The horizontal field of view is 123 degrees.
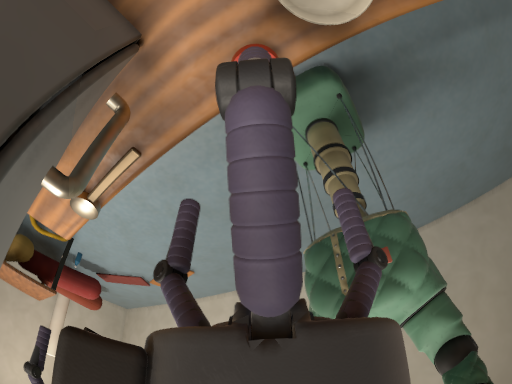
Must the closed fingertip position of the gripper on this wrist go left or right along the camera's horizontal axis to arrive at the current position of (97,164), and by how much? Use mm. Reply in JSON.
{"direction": "left", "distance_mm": 125}

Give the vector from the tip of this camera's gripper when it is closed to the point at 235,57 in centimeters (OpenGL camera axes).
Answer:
(-2.7, 13.3, -10.3)

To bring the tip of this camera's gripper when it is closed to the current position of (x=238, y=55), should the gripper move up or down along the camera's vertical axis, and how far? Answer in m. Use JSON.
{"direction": "up", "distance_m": 0.133}

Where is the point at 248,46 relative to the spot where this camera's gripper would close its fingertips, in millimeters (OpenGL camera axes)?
(-13, 146, -100)

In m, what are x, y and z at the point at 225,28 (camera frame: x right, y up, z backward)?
(-0.034, 0.183, -0.222)

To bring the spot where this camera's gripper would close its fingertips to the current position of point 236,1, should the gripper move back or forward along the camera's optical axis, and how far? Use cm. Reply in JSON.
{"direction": "forward", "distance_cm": 6.7}

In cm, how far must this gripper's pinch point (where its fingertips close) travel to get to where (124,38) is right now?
20.6

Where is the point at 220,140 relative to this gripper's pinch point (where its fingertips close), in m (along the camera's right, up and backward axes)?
(-0.223, 0.302, -1.304)

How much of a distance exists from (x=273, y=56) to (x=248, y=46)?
31 mm

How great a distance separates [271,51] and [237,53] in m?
0.038

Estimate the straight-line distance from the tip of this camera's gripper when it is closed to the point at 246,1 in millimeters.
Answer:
202

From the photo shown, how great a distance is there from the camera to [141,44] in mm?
225

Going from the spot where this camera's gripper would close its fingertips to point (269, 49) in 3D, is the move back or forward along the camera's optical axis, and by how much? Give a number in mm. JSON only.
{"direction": "forward", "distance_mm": 102}

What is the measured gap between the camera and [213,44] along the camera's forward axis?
0.236 metres

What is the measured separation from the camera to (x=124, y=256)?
259.5 cm

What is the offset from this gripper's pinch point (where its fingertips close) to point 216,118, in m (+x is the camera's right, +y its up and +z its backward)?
(-0.232, 0.409, -1.189)

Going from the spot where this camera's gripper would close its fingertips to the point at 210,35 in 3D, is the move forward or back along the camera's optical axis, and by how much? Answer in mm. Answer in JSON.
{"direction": "forward", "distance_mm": 96}

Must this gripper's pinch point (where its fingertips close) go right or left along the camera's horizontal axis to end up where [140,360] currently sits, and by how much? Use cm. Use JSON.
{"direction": "left", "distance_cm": 3.0}

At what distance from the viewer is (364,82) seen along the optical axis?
1144 mm
